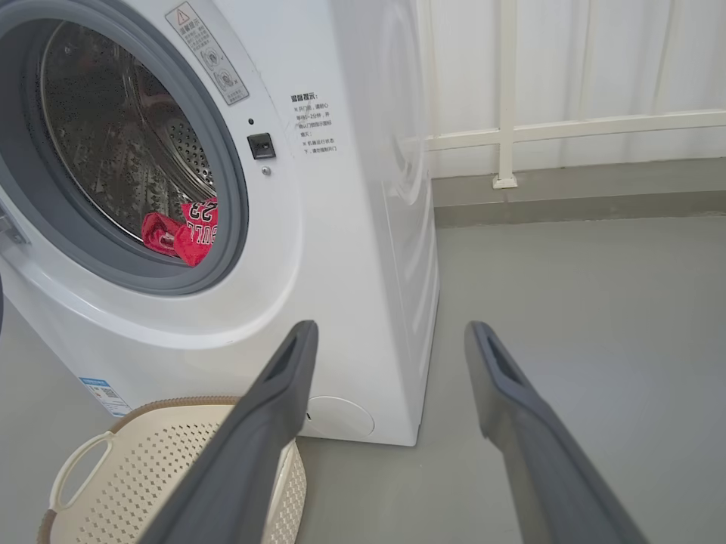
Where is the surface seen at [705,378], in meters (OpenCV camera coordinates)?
(0.517, 0.162, 0.519)

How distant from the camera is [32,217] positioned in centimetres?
45.4

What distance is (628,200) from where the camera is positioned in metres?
0.904

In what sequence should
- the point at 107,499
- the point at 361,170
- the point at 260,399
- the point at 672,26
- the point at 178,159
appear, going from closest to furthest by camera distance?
the point at 260,399 < the point at 361,170 < the point at 107,499 < the point at 178,159 < the point at 672,26

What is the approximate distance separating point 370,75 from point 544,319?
1.896 feet

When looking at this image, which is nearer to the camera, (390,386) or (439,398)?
(390,386)

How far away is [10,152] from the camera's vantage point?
0.420 m

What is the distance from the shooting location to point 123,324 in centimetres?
52.2

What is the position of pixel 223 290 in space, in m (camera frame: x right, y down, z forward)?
(-0.168, 0.023, 0.452)

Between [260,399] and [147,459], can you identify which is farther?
[147,459]

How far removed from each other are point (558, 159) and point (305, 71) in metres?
1.044

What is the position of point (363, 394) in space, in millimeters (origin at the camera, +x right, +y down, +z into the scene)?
(1, 157, 471)

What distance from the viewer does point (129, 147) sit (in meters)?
0.618

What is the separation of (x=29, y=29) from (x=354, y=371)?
0.475m

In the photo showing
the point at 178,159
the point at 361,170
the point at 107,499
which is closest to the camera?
the point at 361,170

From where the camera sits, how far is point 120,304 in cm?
51.1

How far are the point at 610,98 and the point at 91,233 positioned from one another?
1160mm

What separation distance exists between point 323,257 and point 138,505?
47.1 centimetres

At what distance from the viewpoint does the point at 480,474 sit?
48.4 cm

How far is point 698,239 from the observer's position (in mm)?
793

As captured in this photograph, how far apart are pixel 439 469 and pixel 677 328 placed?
1.599 ft

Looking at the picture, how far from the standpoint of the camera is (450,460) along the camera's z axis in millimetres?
508

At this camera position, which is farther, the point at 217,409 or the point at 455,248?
the point at 455,248
